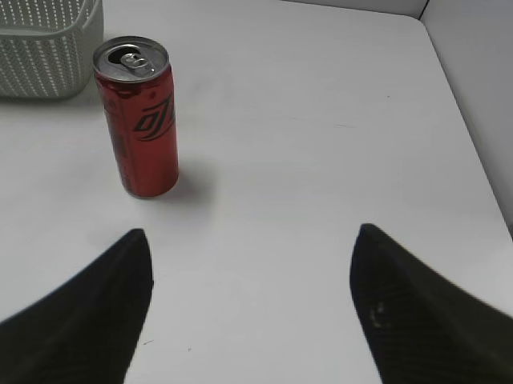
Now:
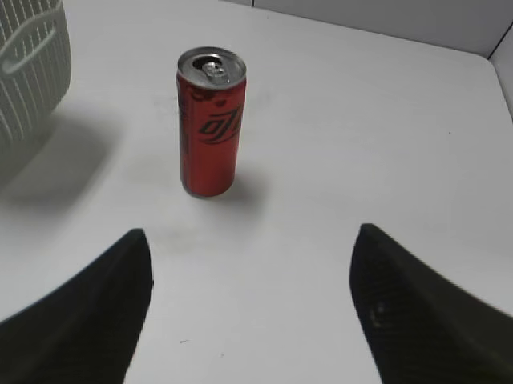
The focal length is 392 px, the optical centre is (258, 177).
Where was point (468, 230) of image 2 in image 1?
[417, 192]
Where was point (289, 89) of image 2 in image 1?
[227, 72]
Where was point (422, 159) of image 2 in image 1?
[367, 128]
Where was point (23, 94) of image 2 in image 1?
out of view
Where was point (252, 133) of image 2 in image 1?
[193, 122]
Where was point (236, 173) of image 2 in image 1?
[180, 167]
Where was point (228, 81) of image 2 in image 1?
[152, 70]
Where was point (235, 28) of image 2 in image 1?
[162, 13]
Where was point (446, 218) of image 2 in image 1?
[395, 182]
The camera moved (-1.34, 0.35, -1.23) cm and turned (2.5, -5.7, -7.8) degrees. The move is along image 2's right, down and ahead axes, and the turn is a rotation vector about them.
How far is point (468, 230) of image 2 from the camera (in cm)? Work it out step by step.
Same point in image 1: (417, 192)
Lens distortion: small
With the camera's turn undone = (417, 192) rotated by (-2.5, 5.7, 7.8) degrees = (460, 236)
Parallax in x = 460 - 468 = -8 px, too small to triangulate
Depth ~ 39.4 cm
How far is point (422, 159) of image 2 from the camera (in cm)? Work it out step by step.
Same point in image 1: (367, 128)
Lens distortion: small
With the camera's turn undone = (367, 128) rotated by (-2.5, 5.7, 7.8) degrees = (414, 162)
Parallax in x = 414 - 422 = -8 px, too small to triangulate
Depth ~ 45.2 cm
